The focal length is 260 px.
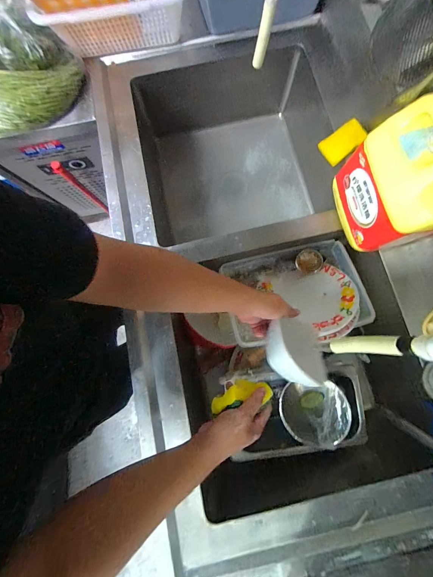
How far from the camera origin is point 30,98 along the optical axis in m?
0.573

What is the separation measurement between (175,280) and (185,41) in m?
0.722

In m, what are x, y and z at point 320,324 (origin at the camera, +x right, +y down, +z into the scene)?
(0.237, 0.072, 0.621)

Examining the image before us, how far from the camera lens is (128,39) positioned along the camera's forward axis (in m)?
0.599

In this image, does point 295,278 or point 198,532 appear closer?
point 198,532

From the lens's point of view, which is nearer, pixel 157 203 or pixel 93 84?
pixel 93 84

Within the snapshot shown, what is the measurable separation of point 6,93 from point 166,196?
1.687 feet

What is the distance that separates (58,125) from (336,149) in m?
0.742

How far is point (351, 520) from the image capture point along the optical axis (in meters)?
0.571

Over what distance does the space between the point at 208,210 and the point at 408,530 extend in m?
0.935

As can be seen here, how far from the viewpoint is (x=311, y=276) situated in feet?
2.398

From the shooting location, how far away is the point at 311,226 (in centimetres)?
60.4

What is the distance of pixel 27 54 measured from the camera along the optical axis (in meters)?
0.543

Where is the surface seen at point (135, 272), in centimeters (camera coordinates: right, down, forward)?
(-11.0, -2.6, 35.8)

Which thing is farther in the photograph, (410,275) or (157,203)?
(157,203)

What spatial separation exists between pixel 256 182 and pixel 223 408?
747 mm

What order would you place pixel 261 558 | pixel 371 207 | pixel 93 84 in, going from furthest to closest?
pixel 93 84, pixel 261 558, pixel 371 207

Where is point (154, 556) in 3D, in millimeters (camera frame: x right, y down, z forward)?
(-272, 1145, 1391)

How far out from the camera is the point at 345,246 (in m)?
0.701

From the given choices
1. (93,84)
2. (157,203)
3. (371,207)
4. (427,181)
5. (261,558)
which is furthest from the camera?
(157,203)

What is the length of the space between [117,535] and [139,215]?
53.7cm

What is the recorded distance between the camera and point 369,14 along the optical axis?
1.282 feet

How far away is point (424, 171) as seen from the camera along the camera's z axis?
0.373m
